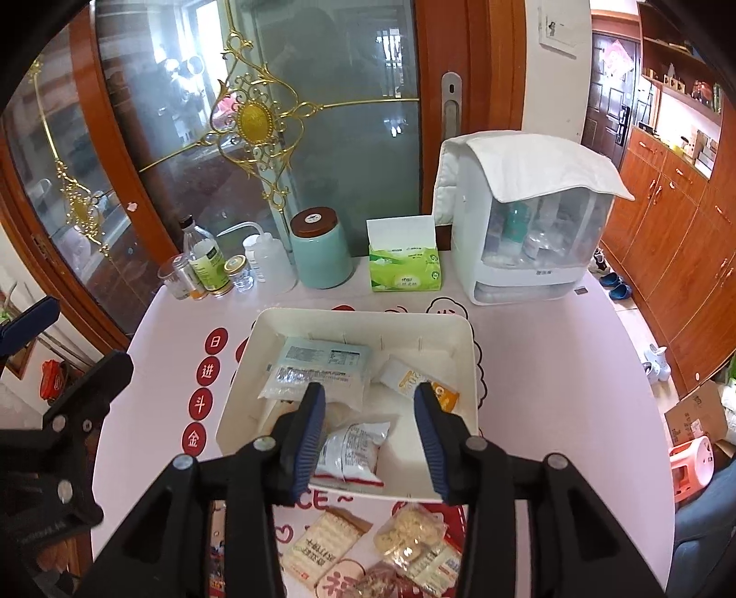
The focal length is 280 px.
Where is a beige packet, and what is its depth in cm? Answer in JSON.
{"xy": [333, 534], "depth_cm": 27.2}
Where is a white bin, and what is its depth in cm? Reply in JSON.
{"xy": [435, 343], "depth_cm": 42.4}
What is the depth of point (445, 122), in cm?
39.3
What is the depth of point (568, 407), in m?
0.347
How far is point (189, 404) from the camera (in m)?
0.413
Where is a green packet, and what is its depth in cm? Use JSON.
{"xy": [412, 268], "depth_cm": 48.6}
